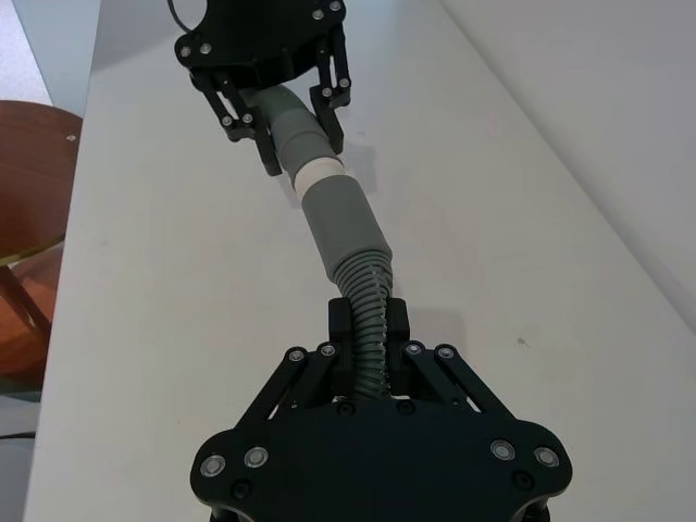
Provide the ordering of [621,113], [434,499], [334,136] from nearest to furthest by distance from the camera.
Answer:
[434,499] → [334,136] → [621,113]

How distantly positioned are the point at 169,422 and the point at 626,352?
34.8 centimetres

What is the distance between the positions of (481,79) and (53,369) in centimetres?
54.7

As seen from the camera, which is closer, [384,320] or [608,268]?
[384,320]

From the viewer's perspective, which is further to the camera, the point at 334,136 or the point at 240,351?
the point at 240,351

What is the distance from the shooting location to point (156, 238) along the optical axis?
0.344m

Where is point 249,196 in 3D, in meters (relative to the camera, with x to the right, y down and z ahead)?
(-0.090, -0.058, 0.384)

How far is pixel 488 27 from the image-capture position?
585 mm

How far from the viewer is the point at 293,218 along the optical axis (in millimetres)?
375

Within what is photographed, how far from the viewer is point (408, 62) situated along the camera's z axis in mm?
562

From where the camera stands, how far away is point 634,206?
43.1 centimetres

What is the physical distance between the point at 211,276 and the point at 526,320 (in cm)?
25.8

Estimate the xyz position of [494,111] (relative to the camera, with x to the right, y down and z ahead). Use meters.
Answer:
(0.174, -0.181, 0.514)

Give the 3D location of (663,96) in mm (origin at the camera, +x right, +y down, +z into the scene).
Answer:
(290, -152, 391)

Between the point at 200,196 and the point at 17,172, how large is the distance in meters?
0.723

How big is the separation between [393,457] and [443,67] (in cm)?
55.5

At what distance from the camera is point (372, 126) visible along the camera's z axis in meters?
0.480

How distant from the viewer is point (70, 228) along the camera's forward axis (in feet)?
1.108

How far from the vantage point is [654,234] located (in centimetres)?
41.6

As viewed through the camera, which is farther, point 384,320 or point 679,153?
point 679,153

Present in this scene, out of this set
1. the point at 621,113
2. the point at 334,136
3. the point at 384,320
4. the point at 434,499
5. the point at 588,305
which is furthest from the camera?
the point at 621,113

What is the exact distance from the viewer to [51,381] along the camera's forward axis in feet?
0.879

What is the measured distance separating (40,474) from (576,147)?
1.813 ft
